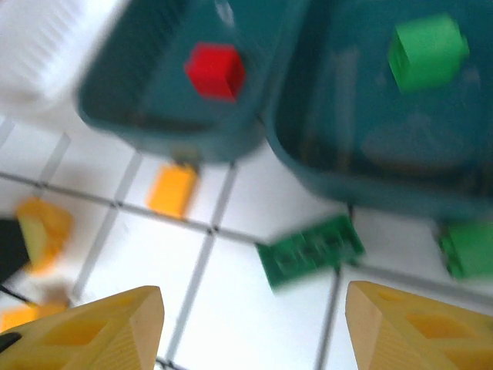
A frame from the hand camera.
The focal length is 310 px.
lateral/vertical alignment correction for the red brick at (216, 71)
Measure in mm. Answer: 29 millimeters to the left and 46 millimeters up
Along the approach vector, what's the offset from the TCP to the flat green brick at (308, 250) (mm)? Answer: approximately 91 millimeters
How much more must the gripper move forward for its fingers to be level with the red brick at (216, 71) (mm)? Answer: approximately 212 millimeters
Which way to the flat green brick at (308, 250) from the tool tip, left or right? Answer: right
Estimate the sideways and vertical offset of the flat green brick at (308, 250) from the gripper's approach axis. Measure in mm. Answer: 38 millimeters to the right and 52 millimeters down
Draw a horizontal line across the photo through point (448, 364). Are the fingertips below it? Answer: no
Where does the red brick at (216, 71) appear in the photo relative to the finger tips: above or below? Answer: above
